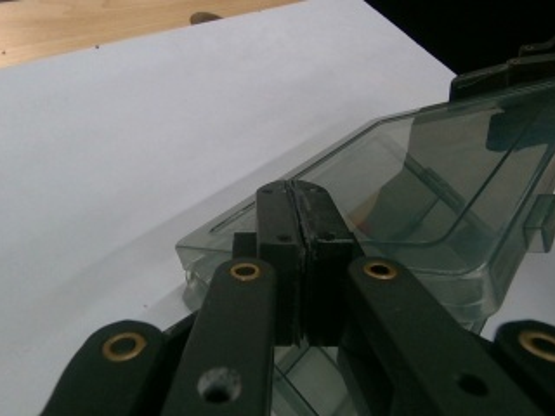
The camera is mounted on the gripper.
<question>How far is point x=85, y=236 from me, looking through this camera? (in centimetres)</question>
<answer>20.9 centimetres</answer>
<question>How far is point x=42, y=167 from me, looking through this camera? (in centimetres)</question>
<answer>22.2 centimetres</answer>
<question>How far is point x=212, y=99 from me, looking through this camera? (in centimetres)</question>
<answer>31.2 centimetres</answer>
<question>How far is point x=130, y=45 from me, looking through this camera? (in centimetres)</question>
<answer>31.1 centimetres</answer>
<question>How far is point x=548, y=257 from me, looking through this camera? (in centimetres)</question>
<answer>35.8 centimetres</answer>
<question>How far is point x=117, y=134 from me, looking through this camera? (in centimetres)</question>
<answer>25.7 centimetres</answer>
